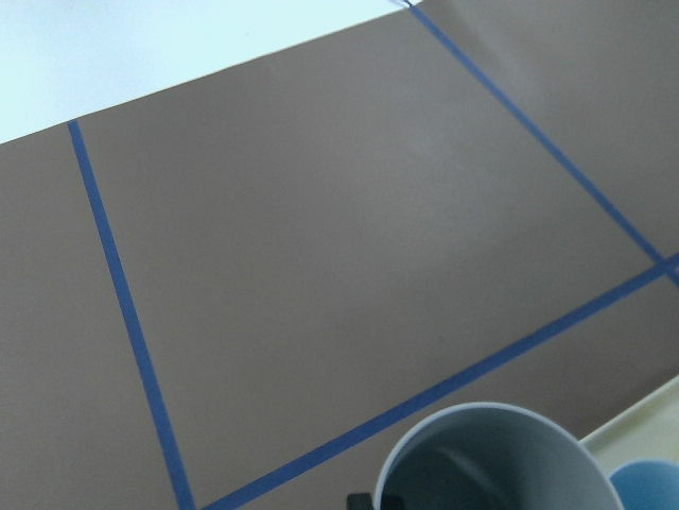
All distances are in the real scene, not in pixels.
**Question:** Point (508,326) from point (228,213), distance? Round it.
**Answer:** 25 centimetres

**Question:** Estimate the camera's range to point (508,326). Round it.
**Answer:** 37 centimetres

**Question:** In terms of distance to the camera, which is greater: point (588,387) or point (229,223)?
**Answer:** Point (229,223)

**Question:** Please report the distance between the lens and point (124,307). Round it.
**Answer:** 38 centimetres

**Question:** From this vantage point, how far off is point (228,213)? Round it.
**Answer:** 43 centimetres

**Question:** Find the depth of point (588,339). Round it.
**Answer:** 37 centimetres

